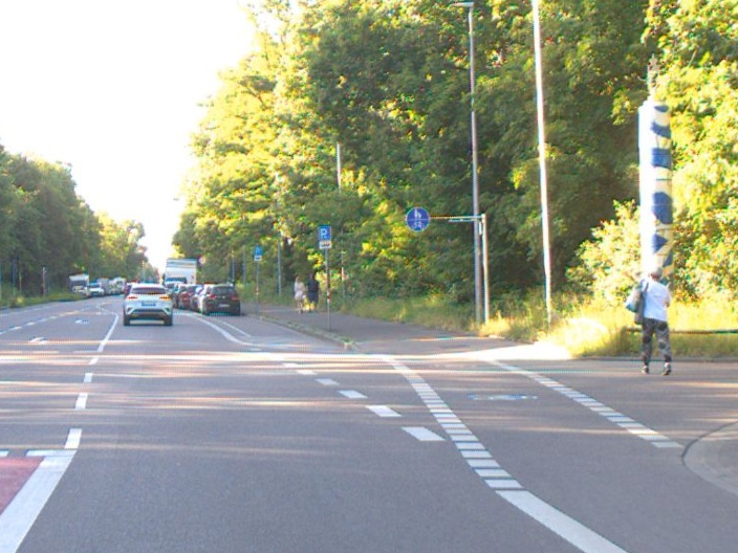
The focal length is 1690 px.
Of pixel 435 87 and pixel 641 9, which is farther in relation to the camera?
pixel 435 87

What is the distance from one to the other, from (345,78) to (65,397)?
31.9 metres

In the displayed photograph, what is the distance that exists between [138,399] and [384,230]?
45.4 meters

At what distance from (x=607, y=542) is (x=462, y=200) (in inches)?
1587

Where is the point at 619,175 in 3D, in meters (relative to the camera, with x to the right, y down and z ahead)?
(6.44, -2.49, 44.47)

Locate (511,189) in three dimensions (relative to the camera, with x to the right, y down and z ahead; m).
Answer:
(4.04, -2.40, 49.00)

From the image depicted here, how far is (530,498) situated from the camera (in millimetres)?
12063

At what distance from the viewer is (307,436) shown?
16.3 metres

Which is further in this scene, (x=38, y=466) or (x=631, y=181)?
(x=631, y=181)

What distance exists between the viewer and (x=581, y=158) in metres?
44.2

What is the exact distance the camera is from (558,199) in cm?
4607

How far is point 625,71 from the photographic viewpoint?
45150 millimetres

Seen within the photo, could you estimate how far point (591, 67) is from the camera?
147ft

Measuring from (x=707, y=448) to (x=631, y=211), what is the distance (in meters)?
29.9

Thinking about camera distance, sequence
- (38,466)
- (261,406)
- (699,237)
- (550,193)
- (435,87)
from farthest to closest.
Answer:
(435,87)
(550,193)
(699,237)
(261,406)
(38,466)

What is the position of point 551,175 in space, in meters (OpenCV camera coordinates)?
(4.65, -2.46, 43.88)

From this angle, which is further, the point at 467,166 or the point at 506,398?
the point at 467,166

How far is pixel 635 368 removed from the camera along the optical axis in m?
27.3

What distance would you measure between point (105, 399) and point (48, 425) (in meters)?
4.08

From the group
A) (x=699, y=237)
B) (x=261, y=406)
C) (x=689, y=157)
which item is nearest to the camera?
(x=261, y=406)

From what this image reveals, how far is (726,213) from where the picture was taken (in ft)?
119

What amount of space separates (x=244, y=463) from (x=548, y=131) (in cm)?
3121

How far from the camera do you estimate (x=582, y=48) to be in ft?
143
